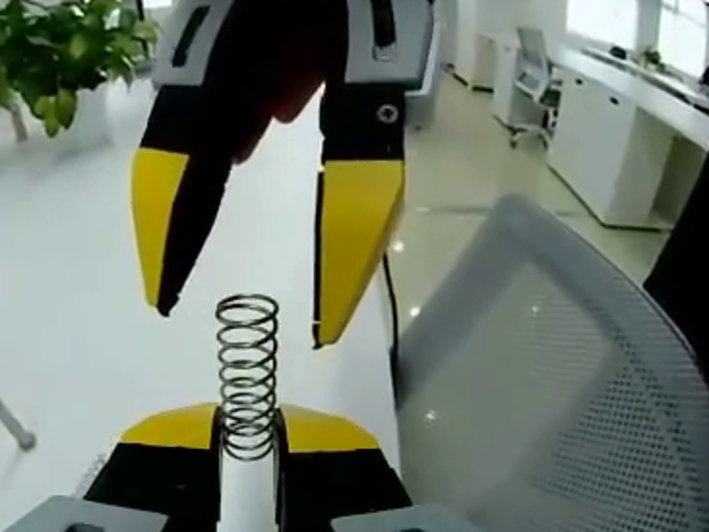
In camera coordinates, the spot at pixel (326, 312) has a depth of 3.9 inches.
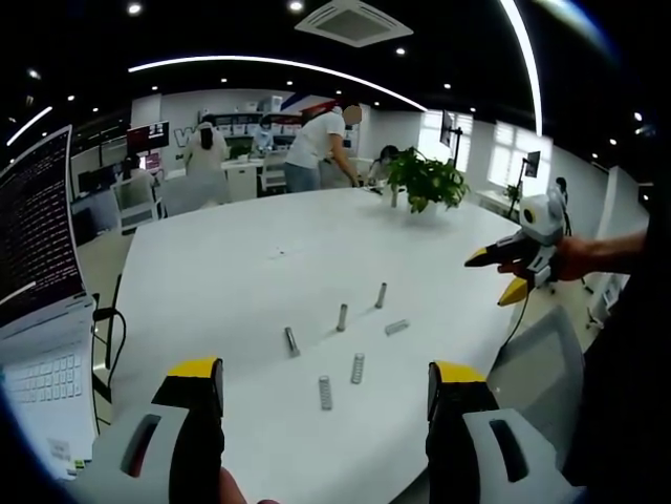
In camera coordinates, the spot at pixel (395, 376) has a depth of 12.2 inches.
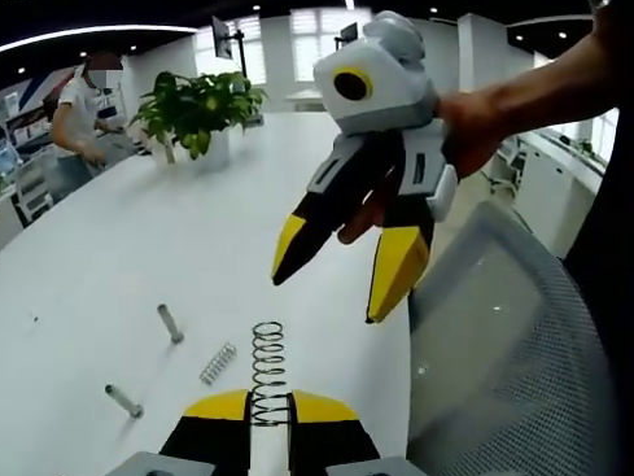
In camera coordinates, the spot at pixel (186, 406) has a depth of 8.4 inches.
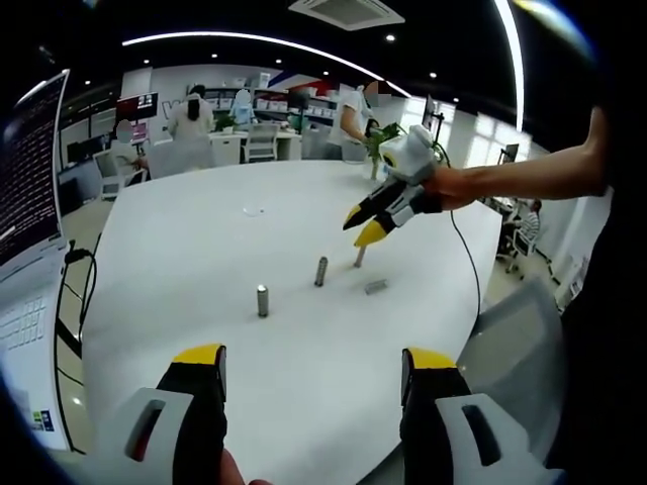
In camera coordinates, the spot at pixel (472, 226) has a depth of 32.2 inches.
